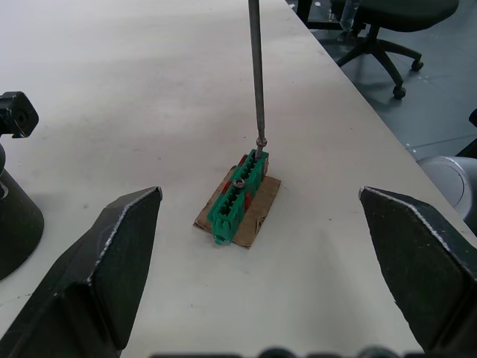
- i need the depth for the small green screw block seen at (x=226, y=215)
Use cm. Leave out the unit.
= 12.4
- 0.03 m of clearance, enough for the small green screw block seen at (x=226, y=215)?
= yes
